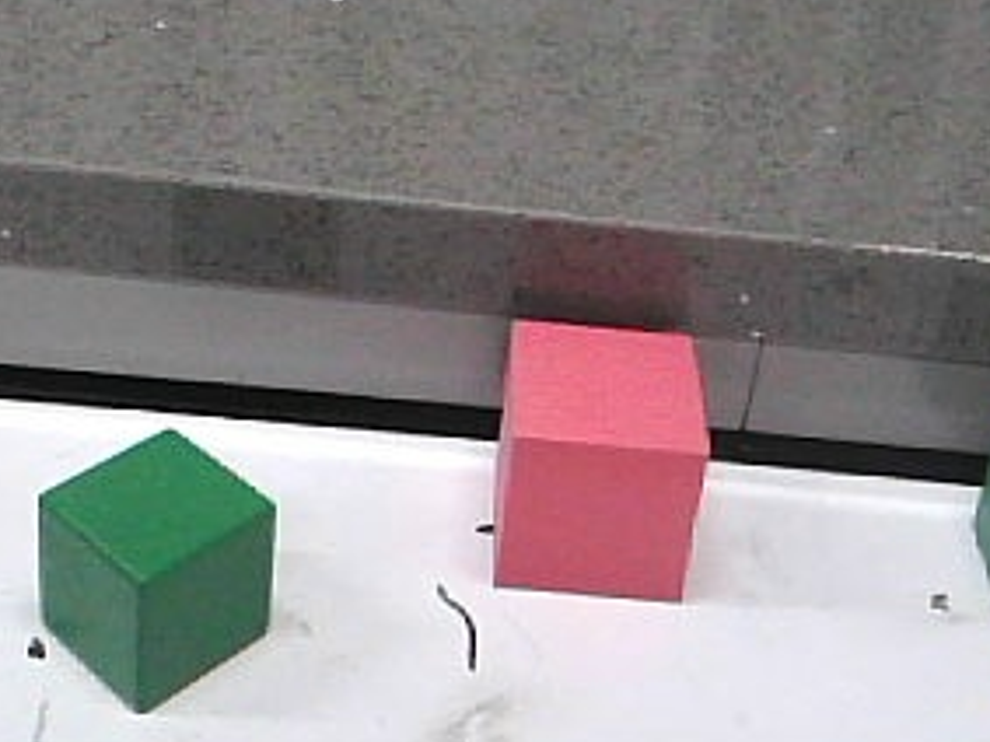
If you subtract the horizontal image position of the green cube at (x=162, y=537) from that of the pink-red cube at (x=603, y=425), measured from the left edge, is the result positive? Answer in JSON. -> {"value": "yes"}
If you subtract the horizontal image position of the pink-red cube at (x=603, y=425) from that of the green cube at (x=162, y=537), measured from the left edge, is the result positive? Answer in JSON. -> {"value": "no"}
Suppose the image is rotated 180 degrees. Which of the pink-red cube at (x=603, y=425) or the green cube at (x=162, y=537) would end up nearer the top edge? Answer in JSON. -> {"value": "the green cube"}
